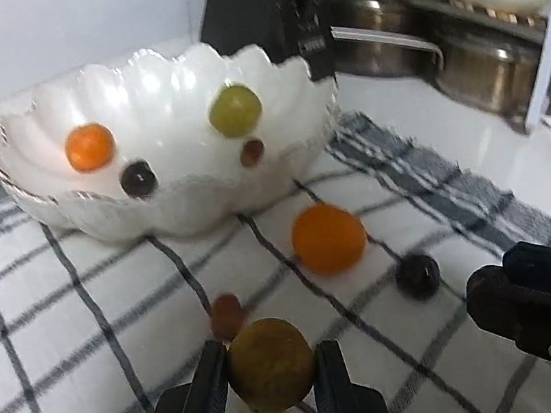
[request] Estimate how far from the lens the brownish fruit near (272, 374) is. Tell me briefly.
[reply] Roughly 10.7cm.
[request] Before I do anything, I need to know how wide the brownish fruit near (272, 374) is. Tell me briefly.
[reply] About 2.4cm.
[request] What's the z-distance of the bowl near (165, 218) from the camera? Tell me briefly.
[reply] Maybe 23.8cm.
